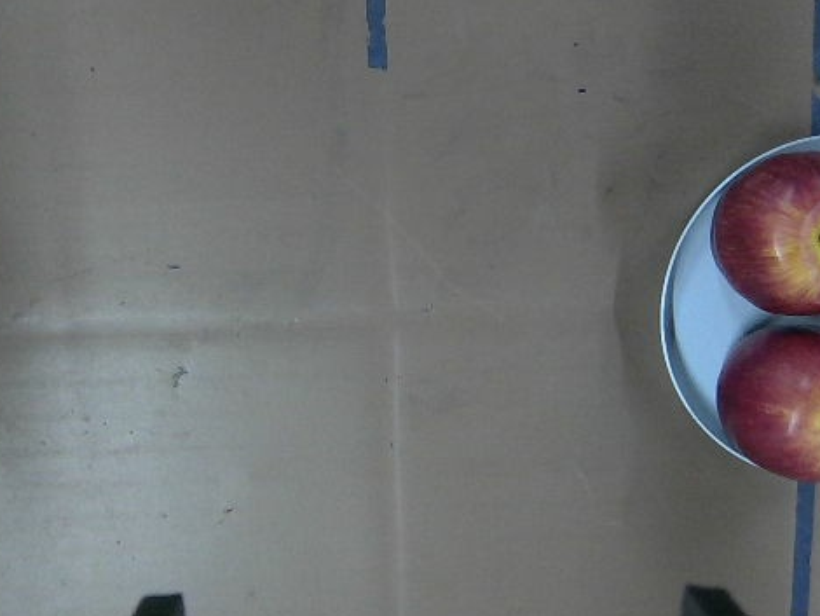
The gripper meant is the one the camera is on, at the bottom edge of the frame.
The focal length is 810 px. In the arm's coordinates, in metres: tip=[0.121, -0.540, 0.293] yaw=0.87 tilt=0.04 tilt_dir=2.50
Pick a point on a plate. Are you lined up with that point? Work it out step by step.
Plate: pixel (703, 316)
Where the gripper would land: (396, 390)
Gap right in the picture ~ 0.166 m
Gap up in the picture ~ 0.038 m
Picture right, in the arm's axes = (cos(yaw), sin(yaw)) = (cos(0.87), sin(0.87)) = (0.645, 0.764)
Picture up, in the arm's axes = (-sin(yaw), cos(yaw)) = (-0.764, 0.645)
Move = gap right * picture right + gap up * picture up = 0.166 * (0.645, 0.764) + 0.038 * (-0.764, 0.645) = (0.078, 0.151) m
Target = tip + move = (0.121, -0.540) + (0.078, 0.151) = (0.199, -0.389) m
Length of the move = sqrt(0.078**2 + 0.151**2) = 0.170 m
Lined up (within 0.02 m)? 0.170 >= 0.02, so no
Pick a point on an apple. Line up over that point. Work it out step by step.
Apple: pixel (805, 225)
Where the gripper would land: (396, 390)
Gap right in the picture ~ 0.187 m
Gap up in the picture ~ 0.083 m
Picture right, in the arm's axes = (cos(yaw), sin(yaw)) = (cos(0.87), sin(0.87)) = (0.645, 0.764)
Picture up, in the arm's axes = (-sin(yaw), cos(yaw)) = (-0.764, 0.645)
Move = gap right * picture right + gap up * picture up = 0.187 * (0.645, 0.764) + 0.083 * (-0.764, 0.645) = (0.057, 0.196) m
Target = tip + move = (0.121, -0.540) + (0.057, 0.196) = (0.178, -0.344) m
Length of the move = sqrt(0.057**2 + 0.196**2) = 0.204 m
Lined up to begin with (within 0.02 m)? 0.204 >= 0.02, so no
